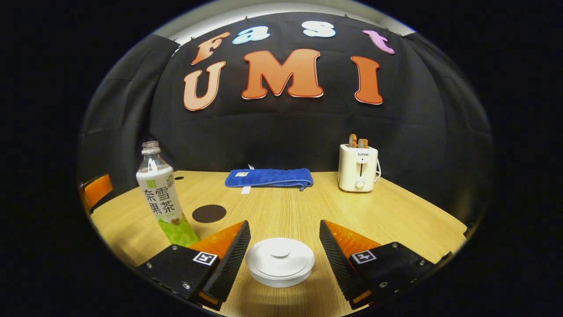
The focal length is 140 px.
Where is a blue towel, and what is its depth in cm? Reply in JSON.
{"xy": [253, 177], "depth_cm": 55.6}
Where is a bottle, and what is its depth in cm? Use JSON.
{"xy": [177, 223], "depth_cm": 12.7}
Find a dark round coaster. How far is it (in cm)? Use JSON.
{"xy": [208, 214], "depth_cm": 30.2}
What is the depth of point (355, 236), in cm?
9.9
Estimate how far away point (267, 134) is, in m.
0.668
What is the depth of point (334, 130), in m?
0.636
